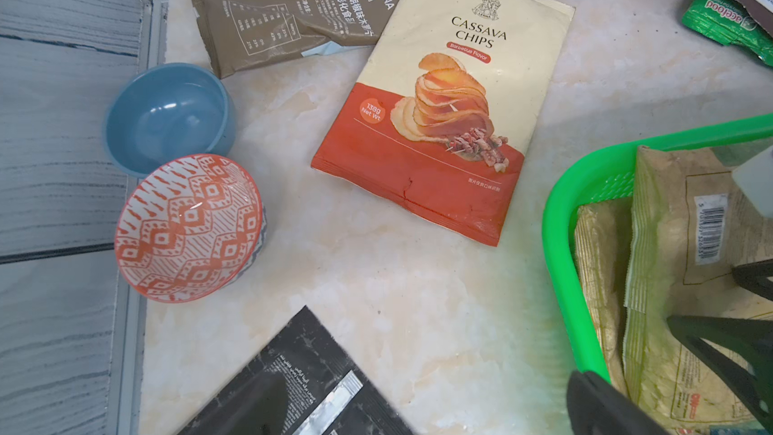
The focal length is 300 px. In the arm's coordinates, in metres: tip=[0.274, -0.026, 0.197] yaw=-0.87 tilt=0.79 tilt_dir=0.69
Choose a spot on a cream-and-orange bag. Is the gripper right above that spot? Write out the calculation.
Cream-and-orange bag: pixel (443, 100)
Going straight down, the gripper lands at: (415, 336)
Gap right in the picture ~ 0.030 m
Gap up in the picture ~ 0.214 m
Picture right, in the arm's axes = (cos(yaw), sin(yaw)) = (cos(-0.87), sin(-0.87)) = (0.645, -0.764)
Picture up, in the arm's axes = (-sin(yaw), cos(yaw)) = (0.764, 0.645)
Move = gap right * picture right + gap up * picture up = 0.030 * (0.645, -0.764) + 0.214 * (0.764, 0.645) = (0.183, 0.115) m
Target = tip + move = (0.274, -0.026) + (0.183, 0.115) = (0.457, 0.089) m
Distance to move = sqrt(0.183**2 + 0.115**2) = 0.216 m
Lined up (within 0.02 m)? 0.216 >= 0.02, so no
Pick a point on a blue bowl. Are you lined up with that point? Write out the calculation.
Blue bowl: pixel (171, 118)
Going straight down, the gripper lands at: (415, 336)
Gap right in the picture ~ -0.252 m
Gap up in the picture ~ 0.198 m
Picture right, in the arm's axes = (cos(yaw), sin(yaw)) = (cos(-0.87), sin(-0.87)) = (0.645, -0.764)
Picture up, in the arm's axes = (-sin(yaw), cos(yaw)) = (0.764, 0.645)
Move = gap right * picture right + gap up * picture up = -0.252 * (0.645, -0.764) + 0.198 * (0.764, 0.645) = (-0.011, 0.320) m
Target = tip + move = (0.274, -0.026) + (-0.011, 0.320) = (0.263, 0.294) m
Distance to move = sqrt((-0.011)**2 + 0.320**2) = 0.320 m
Lined up (within 0.02 m)? 0.320 >= 0.02, so no
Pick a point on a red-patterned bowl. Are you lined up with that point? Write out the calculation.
Red-patterned bowl: pixel (190, 226)
Going straight down, the gripper lands at: (415, 336)
Gap right in the picture ~ -0.201 m
Gap up in the picture ~ 0.089 m
Picture right, in the arm's axes = (cos(yaw), sin(yaw)) = (cos(-0.87), sin(-0.87)) = (0.645, -0.764)
Picture up, in the arm's axes = (-sin(yaw), cos(yaw)) = (0.764, 0.645)
Move = gap right * picture right + gap up * picture up = -0.201 * (0.645, -0.764) + 0.089 * (0.764, 0.645) = (-0.062, 0.211) m
Target = tip + move = (0.274, -0.026) + (-0.062, 0.211) = (0.212, 0.185) m
Distance to move = sqrt((-0.062)**2 + 0.211**2) = 0.220 m
Lined up (within 0.02 m)? 0.220 >= 0.02, so no
